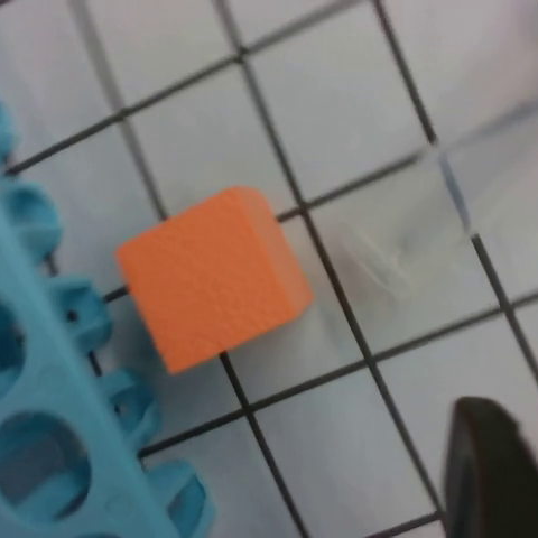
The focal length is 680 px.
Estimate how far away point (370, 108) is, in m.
0.186
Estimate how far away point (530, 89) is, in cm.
17.7
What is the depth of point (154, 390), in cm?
20.3
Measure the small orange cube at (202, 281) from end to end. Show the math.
Real span ~ 4.4 cm
Edges: (140, 313), (286, 240)
Apparent span = sqrt((286 - 140)**2 + (313 - 240)**2) = 163 px
